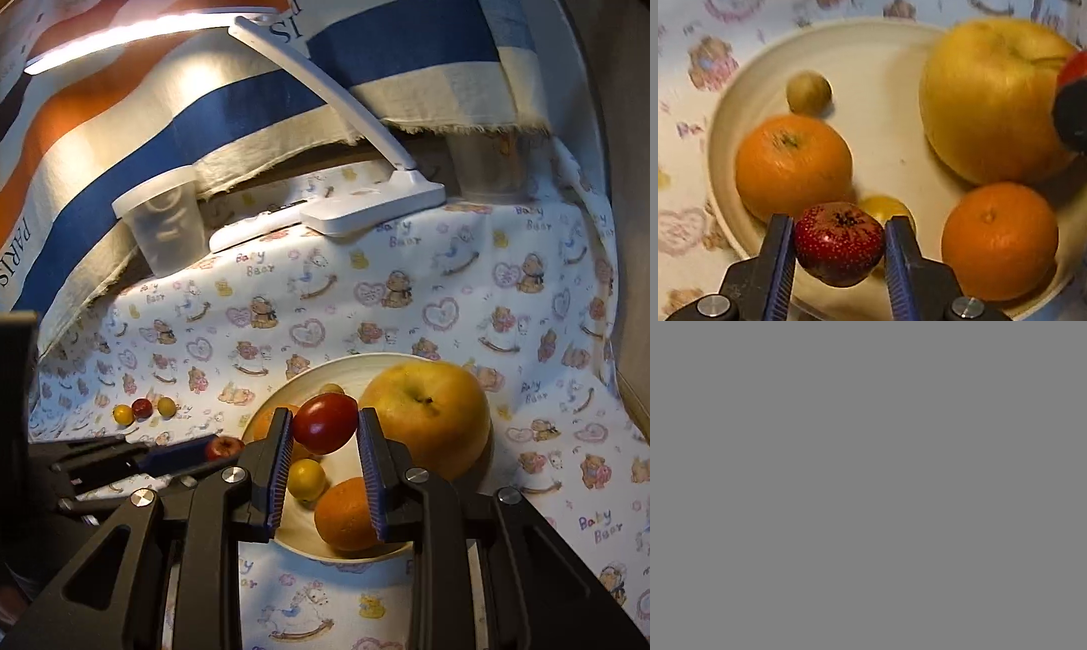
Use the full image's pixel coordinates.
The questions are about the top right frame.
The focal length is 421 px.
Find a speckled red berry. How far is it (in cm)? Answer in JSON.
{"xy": [838, 244], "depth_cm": 10.8}
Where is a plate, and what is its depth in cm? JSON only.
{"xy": [892, 52], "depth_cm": 26.3}
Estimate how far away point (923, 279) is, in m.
0.088
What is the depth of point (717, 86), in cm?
24.3
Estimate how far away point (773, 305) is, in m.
0.080
